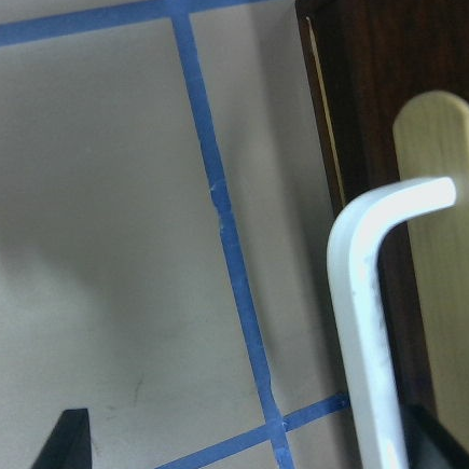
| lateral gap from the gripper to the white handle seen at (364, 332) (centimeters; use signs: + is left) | -4 |
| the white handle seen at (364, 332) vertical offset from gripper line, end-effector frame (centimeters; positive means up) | 3 |
